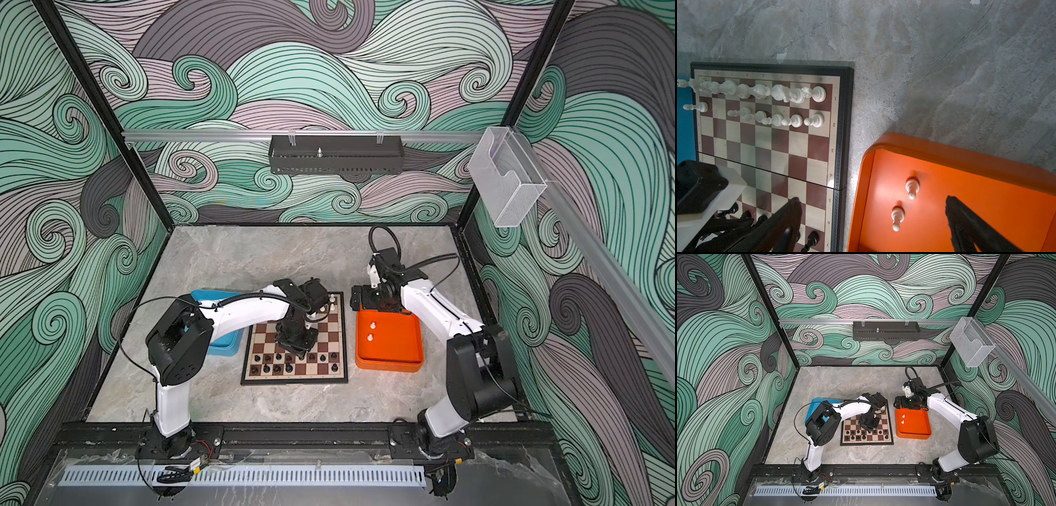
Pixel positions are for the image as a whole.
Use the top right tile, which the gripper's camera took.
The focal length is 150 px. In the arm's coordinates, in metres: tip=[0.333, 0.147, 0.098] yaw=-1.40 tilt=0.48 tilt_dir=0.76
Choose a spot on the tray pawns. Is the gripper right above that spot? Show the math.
Tray pawns: at (912, 187)
Going straight down, the gripper lands at: (890, 160)
Gap right in the image ≈ 0.025 m
Gap up in the image ≈ -0.024 m
Image right, in the arm's axes = (cos(yaw), sin(yaw)) = (cos(-1.40), sin(-1.40)) = (0.170, -0.985)
Image up, in the arm's axes = (-sin(yaw), cos(yaw)) = (0.985, 0.170)
Move = gap right × image right + gap up × image up = 0.025 × (0.170, -0.985) + (-0.024) × (0.985, 0.170) = (-0.019, -0.029) m
Target = tip + move = (0.333, 0.147) + (-0.019, -0.029) = (0.314, 0.118) m
Distance to move = √((-0.019)² + (-0.029)²) = 0.035 m
Lined up (within 0.02 m)? 0.035 ≥ 0.02, so no
